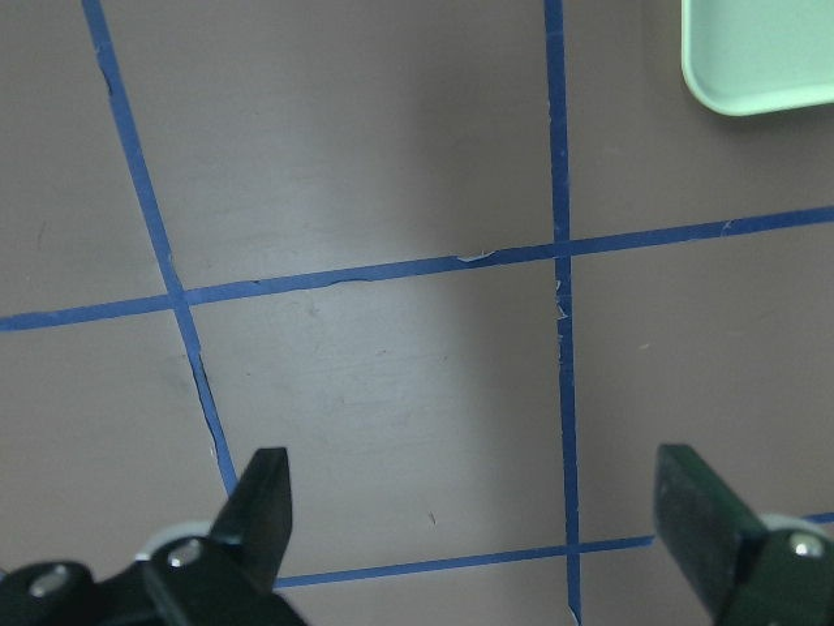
you're the gripper. is the light-green tray @ (753, 55) less than 50 centimetres from your fingertips?
Answer: yes
